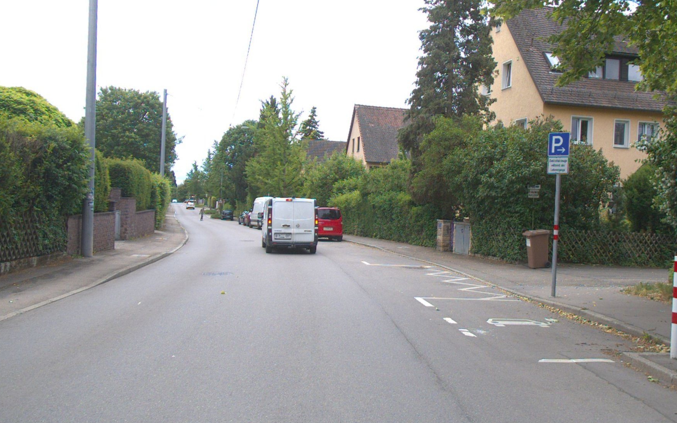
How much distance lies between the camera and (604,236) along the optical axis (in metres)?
18.9

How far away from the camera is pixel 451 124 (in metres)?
23.2

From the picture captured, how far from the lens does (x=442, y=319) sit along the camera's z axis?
30.3ft

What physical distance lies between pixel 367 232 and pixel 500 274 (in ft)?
65.0

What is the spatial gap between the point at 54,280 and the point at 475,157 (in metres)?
13.2

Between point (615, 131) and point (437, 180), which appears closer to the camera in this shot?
point (437, 180)

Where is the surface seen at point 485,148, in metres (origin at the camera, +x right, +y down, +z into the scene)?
(4.80, -1.97, 20.18)

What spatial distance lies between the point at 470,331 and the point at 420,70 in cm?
1840

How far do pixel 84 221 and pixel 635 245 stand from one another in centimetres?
1692

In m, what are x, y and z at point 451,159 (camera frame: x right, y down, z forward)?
(4.00, -1.73, 21.80)

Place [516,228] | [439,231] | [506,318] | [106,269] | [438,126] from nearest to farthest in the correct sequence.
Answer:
[506,318] → [106,269] → [516,228] → [438,126] → [439,231]

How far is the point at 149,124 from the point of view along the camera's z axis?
58312 millimetres

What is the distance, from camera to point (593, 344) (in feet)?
25.0

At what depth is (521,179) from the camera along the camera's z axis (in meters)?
18.6

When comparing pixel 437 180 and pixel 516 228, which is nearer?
pixel 516 228

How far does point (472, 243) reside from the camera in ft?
73.4

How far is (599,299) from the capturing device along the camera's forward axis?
11114 millimetres

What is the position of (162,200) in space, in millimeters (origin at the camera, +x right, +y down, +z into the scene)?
(-10919, -671, 38724)

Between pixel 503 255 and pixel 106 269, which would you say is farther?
pixel 503 255

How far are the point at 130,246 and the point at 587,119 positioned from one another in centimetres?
2042

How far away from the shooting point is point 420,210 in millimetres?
26965

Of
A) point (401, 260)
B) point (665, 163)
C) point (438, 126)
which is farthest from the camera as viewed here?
point (438, 126)

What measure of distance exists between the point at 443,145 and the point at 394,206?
306 inches
